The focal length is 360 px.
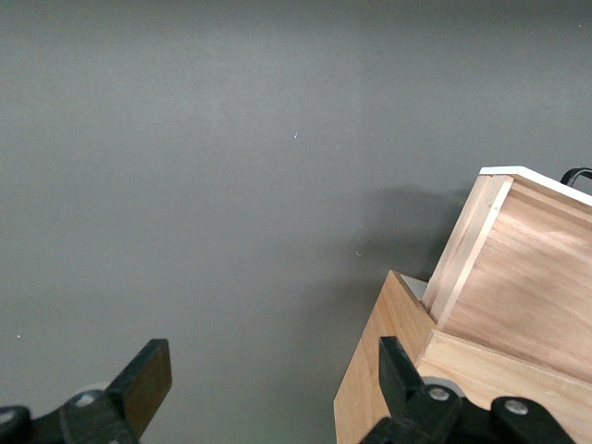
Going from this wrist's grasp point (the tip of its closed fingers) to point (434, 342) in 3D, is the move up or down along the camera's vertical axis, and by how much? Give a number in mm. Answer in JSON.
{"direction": "down", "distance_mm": 56}

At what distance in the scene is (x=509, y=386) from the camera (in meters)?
0.37

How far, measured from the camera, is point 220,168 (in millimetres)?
546

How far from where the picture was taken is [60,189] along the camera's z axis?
22.15 inches

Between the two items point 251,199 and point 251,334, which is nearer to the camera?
point 251,199

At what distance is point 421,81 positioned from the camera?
51.1 centimetres

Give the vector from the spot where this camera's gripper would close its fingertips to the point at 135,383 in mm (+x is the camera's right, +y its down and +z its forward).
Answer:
(-44, -10, -45)

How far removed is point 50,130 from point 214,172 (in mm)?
260

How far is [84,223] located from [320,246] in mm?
380

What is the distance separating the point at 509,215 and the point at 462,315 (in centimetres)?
13.7

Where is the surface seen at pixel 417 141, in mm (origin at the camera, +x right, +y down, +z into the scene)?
(175, -125, 527)

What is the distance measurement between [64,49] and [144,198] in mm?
242

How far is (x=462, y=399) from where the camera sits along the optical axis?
112 millimetres

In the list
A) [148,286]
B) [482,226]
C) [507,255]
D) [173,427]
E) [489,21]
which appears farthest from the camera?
[173,427]

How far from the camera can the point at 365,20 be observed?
0.50 m

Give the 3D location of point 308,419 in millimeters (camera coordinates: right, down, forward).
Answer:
(17, 342, 629)

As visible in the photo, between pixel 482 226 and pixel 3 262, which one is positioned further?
pixel 3 262

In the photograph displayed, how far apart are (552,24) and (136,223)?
0.67 meters

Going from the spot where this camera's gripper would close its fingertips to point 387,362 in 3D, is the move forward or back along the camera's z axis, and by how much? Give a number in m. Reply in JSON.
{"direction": "back", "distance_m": 0.028}

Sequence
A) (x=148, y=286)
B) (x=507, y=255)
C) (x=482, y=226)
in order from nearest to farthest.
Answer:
(x=482, y=226) < (x=507, y=255) < (x=148, y=286)

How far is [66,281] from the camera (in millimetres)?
594

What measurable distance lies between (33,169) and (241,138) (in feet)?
1.10

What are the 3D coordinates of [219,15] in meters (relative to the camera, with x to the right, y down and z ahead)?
(-0.112, -0.299, 0.504)

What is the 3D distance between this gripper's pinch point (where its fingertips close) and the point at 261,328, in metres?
0.45

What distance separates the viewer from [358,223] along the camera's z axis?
0.56 m

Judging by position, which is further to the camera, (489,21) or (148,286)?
(148,286)

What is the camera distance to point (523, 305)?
450 mm
